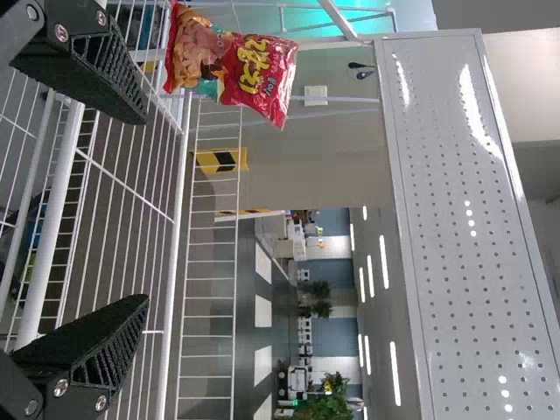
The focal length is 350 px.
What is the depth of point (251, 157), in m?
1.74
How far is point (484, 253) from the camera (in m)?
0.49
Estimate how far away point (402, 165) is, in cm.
54.2
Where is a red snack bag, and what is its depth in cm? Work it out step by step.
Position in the image: (259, 61)
Edge pixels: (224, 72), (291, 85)
Size in the image = sqrt((291 - 224)**2 + (85 - 72)**2) = 68 px
Physical size ~ 11.3 cm
Distance from the camera = focal length * physical size / size in the image = 350 * 11.3 / 68 = 58.2 cm
